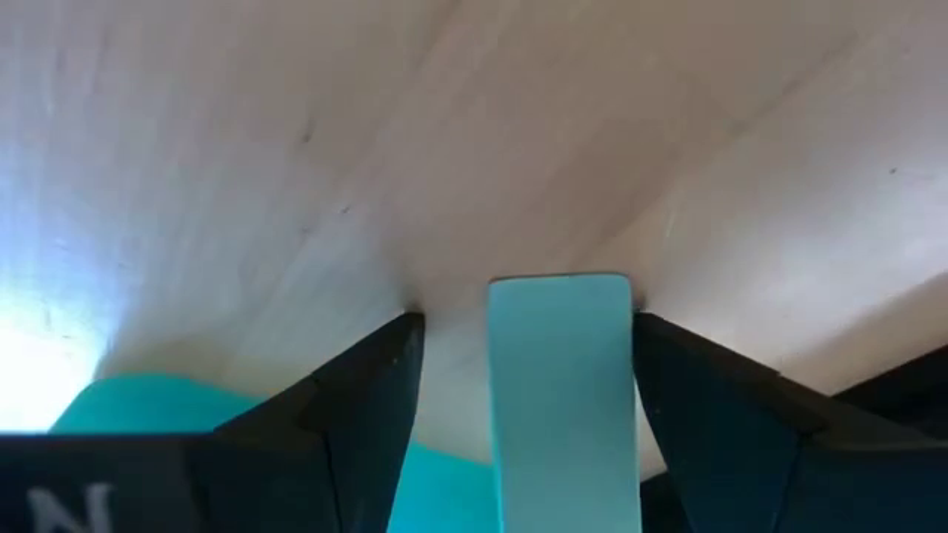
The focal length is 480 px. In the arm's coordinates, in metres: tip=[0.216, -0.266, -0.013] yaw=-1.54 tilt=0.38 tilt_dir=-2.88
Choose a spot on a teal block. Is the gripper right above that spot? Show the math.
Teal block: pixel (557, 316)
Going straight down, the gripper lands at: (515, 348)
Error right in the image ≈ 0.007 m
Error up in the image ≈ 0.013 m
Image right, in the arm's axes = (cos(yaw), sin(yaw)) = (cos(-1.54), sin(-1.54)) = (0.031, -1.000)
Image up, in the arm's axes = (-sin(yaw), cos(yaw)) = (1.000, 0.031)
Move = error right × image right + error up × image up = 0.007 × (0.031, -1.000) + 0.013 × (1.000, 0.031) = (0.013, -0.007) m
Goal = tip + move = (0.216, -0.266) + (0.013, -0.007) = (0.229, -0.273) m
Length of the move = √(0.013² + (-0.007)²) = 0.015 m
Lined up (within 0.02 m)? 0.015 < 0.02, so yes
